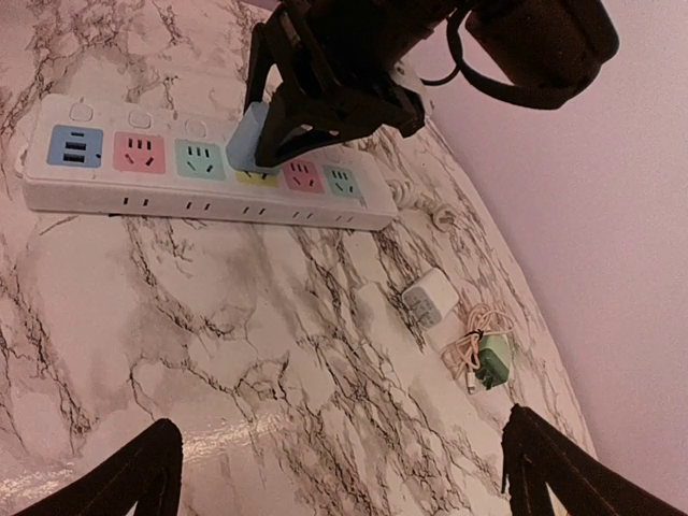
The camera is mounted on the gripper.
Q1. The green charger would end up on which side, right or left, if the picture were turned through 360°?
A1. Right.

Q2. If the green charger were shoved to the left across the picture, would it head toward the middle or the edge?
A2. The middle.

